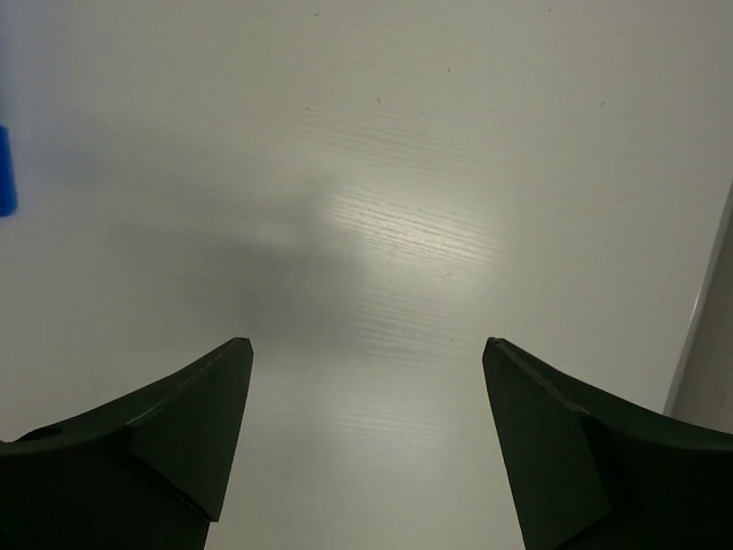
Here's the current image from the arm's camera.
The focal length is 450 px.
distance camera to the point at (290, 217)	0.31 meters
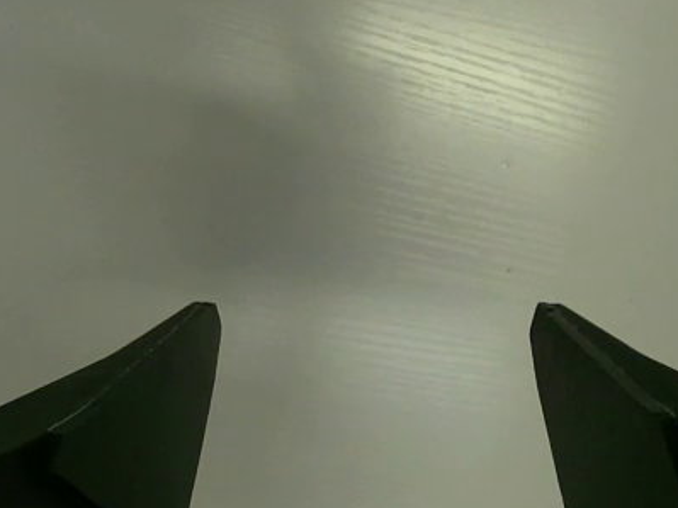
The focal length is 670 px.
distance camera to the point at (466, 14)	0.26 meters
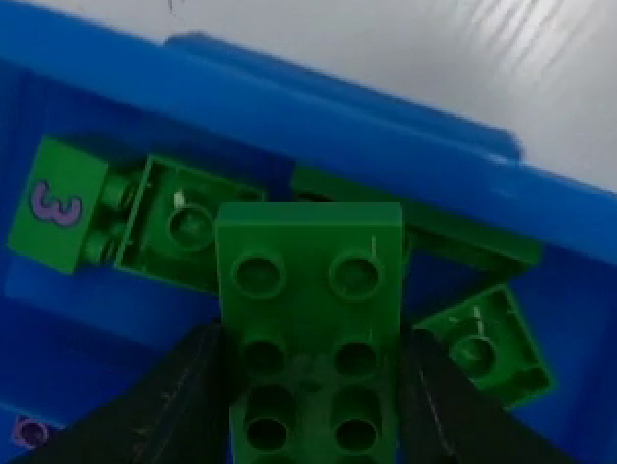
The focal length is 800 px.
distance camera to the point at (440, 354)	0.12 meters
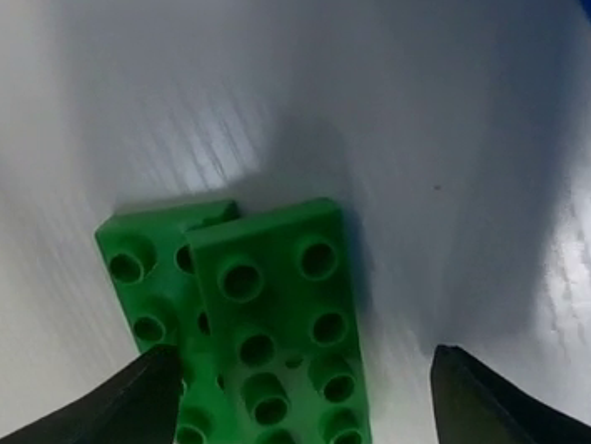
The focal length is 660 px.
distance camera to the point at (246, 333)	0.13 meters
